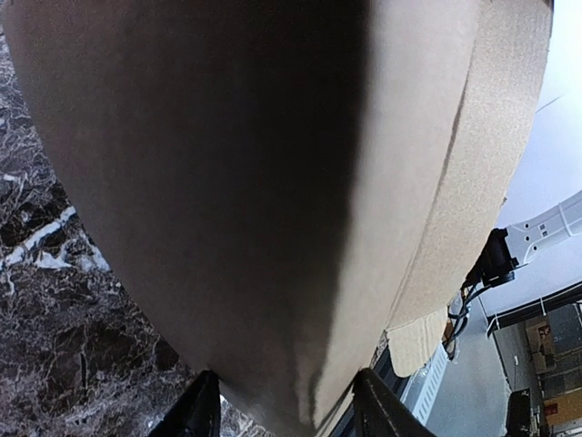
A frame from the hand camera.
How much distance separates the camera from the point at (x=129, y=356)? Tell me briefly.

From the viewpoint of this photo, the point at (x=129, y=356) is 143 millimetres away.

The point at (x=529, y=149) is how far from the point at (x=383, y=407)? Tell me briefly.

Measured point to point, the point at (x=383, y=407) and the point at (x=529, y=149) are 696 millimetres apart.

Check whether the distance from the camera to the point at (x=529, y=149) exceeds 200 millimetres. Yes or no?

yes

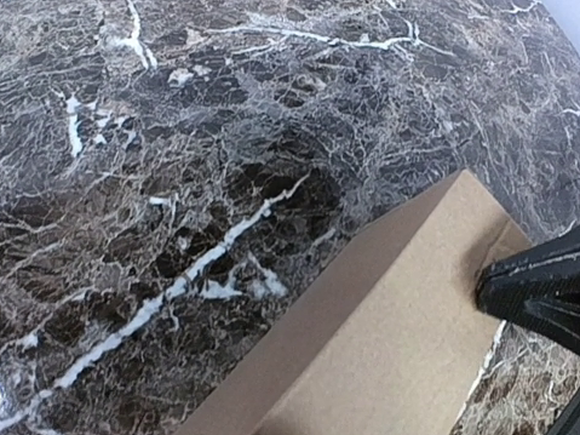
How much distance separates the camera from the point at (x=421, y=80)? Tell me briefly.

From the viewpoint of this photo, the point at (x=421, y=80) is 316 millimetres away.

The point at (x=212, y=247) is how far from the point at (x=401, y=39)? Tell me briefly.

Measured point to point, the point at (x=401, y=39) and the point at (x=212, y=247) are 247 millimetres apart.

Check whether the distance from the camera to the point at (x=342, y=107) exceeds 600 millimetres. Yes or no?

no

